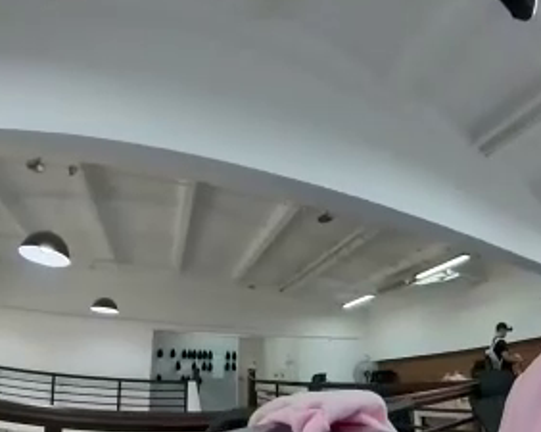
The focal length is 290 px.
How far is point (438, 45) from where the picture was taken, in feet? 7.9
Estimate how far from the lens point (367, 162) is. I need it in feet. 6.8
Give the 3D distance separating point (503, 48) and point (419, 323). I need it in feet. 21.0
